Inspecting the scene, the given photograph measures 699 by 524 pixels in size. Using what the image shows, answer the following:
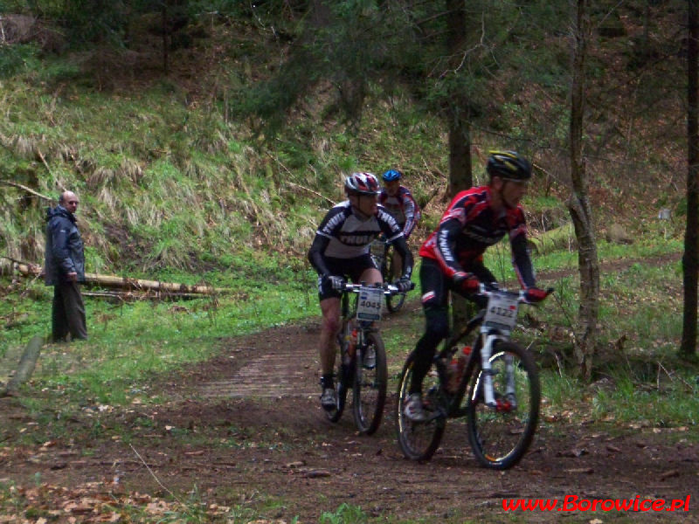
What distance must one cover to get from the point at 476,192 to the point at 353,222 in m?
3.36

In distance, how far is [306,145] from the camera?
2085 inches

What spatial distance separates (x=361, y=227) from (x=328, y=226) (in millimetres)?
330

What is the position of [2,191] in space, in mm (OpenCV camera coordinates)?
(-7394, -1497, 36937)

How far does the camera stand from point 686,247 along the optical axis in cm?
2245

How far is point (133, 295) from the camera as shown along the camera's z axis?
35375mm

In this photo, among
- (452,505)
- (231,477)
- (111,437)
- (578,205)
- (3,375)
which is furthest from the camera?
(3,375)

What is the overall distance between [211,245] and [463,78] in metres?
23.4

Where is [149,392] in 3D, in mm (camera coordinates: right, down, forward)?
(-2323, 1520, 20187)

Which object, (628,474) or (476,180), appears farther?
(476,180)

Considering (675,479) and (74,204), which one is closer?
(675,479)

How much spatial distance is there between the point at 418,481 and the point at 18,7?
37856mm

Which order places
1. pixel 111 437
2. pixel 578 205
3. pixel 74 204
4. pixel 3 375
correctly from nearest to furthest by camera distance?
pixel 111 437 < pixel 578 205 < pixel 3 375 < pixel 74 204

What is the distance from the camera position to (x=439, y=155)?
2330 inches

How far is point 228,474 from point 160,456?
5.36ft

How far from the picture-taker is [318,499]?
1030 centimetres

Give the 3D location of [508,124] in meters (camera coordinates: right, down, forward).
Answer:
(2.01, -1.74, 21.92)

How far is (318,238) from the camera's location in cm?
1581

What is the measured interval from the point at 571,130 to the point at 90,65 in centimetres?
3278

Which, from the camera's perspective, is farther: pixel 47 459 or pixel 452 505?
pixel 47 459

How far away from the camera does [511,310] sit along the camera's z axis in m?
11.8

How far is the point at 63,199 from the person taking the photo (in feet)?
87.2

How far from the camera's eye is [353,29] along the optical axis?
21141mm
